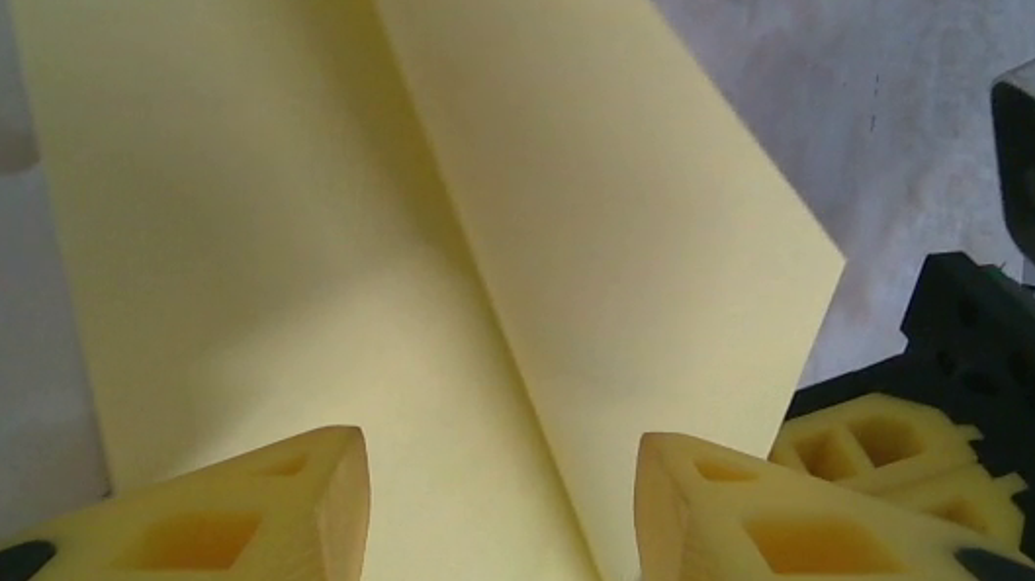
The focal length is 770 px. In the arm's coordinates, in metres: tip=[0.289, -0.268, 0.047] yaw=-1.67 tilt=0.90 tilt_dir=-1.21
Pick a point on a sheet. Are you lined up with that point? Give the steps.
Sheet: at (392, 222)
Going straight down, the gripper lands at: (338, 401)
Offset right in the image: about 0.010 m
Offset up in the image: about 0.026 m
Image right, in the arm's axes = (cos(yaw), sin(yaw)) = (cos(-1.67), sin(-1.67)) = (-0.099, -0.995)
Image up, in the arm's axes = (-sin(yaw), cos(yaw)) = (0.995, -0.099)
Move = offset right * image right + offset up * image up = 0.010 * (-0.099, -0.995) + 0.026 * (0.995, -0.099) = (0.025, -0.013) m
Goal = tip + move = (0.289, -0.268) + (0.025, -0.013) = (0.314, -0.281) m
Distance to move = sqrt(0.025^2 + (-0.013)^2) = 0.028 m
Lined up (within 0.02 m)? 0.028 >= 0.02, so no
